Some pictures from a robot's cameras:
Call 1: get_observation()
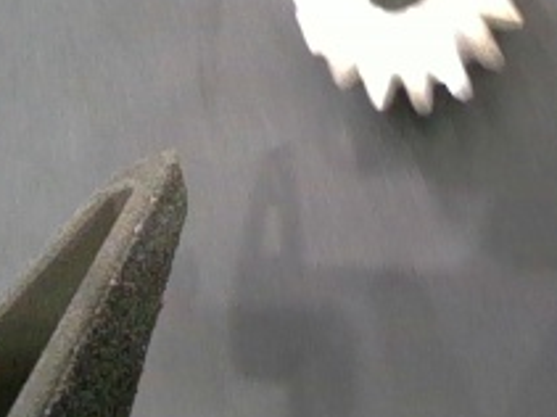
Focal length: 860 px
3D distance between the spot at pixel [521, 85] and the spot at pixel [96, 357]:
0.12 m.
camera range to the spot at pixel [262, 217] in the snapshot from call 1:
0.20 m.
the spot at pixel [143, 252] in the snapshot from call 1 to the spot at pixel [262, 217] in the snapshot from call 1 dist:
0.09 m.
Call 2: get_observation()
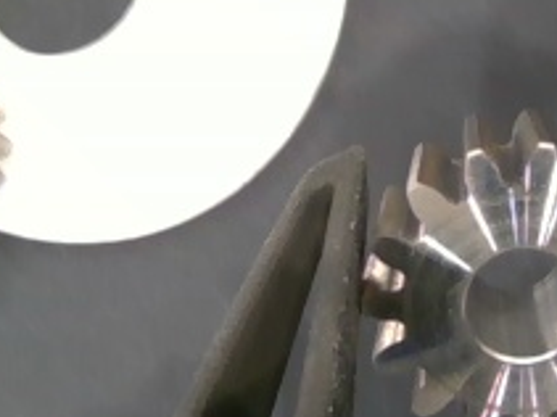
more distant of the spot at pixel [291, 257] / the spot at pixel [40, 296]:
The spot at pixel [40, 296].
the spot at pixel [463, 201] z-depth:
0.10 m.
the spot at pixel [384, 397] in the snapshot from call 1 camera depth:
0.20 m.
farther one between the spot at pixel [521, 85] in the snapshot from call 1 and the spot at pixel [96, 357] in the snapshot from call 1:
The spot at pixel [521, 85] in the snapshot from call 1.
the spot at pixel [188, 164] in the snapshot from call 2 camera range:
0.22 m.
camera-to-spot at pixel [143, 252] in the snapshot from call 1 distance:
0.11 m.
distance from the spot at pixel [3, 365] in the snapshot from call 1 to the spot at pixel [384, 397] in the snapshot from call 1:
0.12 m.
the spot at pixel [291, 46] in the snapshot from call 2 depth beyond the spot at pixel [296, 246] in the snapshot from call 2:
0.10 m.
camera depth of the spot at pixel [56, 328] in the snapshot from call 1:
0.10 m.
